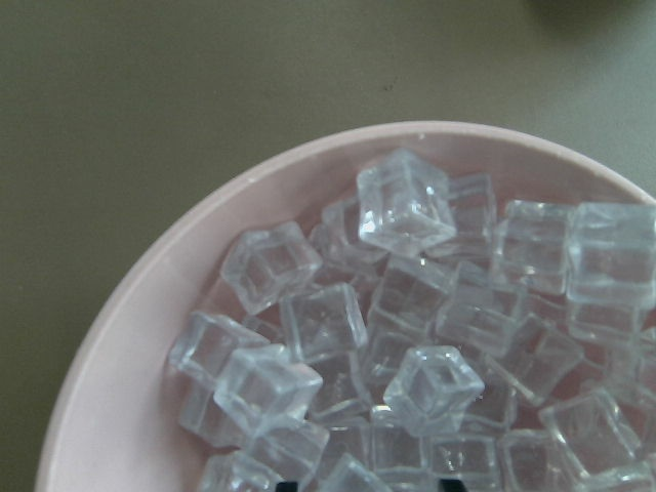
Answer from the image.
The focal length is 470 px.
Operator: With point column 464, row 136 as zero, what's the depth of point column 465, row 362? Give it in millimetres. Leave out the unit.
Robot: 29
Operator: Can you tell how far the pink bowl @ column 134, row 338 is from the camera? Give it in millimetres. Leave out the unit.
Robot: 131
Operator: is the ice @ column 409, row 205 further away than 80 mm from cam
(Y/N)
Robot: Y
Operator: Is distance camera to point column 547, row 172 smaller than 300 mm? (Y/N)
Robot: Y
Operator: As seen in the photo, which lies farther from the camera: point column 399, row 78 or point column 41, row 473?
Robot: point column 399, row 78
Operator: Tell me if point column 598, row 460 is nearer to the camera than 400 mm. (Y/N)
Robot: Y
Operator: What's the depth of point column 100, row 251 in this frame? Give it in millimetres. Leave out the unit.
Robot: 213
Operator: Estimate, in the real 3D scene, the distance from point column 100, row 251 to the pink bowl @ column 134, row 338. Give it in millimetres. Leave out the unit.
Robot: 98
